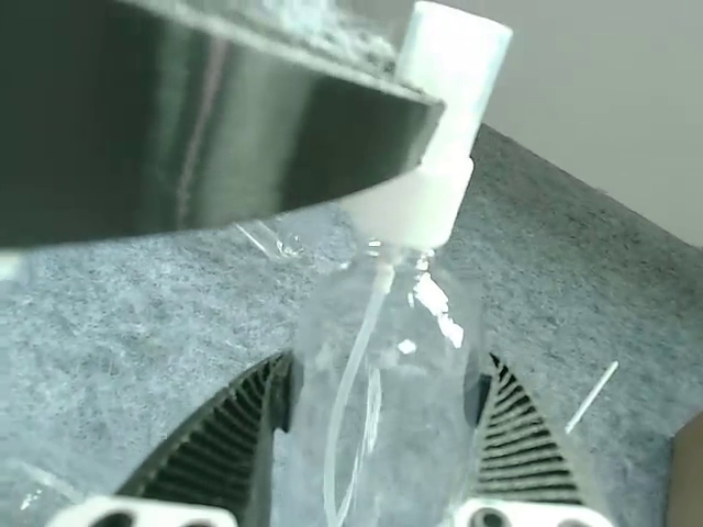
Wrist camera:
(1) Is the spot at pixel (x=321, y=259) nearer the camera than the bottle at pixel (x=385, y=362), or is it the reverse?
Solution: bottle at pixel (x=385, y=362)
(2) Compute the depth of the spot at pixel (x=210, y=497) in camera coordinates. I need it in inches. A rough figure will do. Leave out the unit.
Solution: 3
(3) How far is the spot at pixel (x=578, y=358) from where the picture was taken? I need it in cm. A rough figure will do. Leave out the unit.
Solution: 27
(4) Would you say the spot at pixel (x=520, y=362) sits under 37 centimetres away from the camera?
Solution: yep
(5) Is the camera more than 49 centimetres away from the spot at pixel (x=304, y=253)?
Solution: nope
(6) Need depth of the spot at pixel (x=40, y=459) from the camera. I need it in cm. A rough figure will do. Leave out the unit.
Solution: 17
